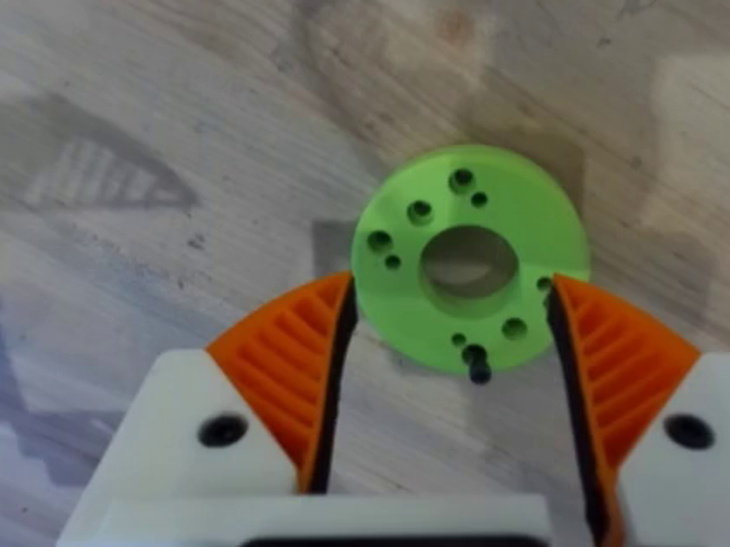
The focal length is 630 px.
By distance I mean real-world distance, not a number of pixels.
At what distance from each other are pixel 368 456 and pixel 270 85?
0.172 metres

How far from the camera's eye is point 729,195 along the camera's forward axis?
0.220 meters

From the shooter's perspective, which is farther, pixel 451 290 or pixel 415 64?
pixel 451 290

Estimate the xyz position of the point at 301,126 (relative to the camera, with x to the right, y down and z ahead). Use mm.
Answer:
(-23, -55, 237)

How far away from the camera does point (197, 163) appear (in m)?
0.250

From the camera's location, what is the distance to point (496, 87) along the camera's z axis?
21.9cm

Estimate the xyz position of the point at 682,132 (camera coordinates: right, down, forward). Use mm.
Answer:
(114, -51, 214)

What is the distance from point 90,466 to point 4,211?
131mm

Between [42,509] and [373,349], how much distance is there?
0.649 ft

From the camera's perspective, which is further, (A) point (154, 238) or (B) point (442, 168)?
(A) point (154, 238)

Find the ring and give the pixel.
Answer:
(466, 261)

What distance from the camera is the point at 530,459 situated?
28.9 cm

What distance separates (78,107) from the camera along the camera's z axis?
248mm

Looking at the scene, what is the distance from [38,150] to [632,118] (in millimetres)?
225

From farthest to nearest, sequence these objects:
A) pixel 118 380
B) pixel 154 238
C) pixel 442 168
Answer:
pixel 118 380 → pixel 154 238 → pixel 442 168

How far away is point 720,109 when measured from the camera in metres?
0.210

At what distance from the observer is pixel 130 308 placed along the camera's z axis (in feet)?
0.928

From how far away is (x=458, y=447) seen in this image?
291 mm
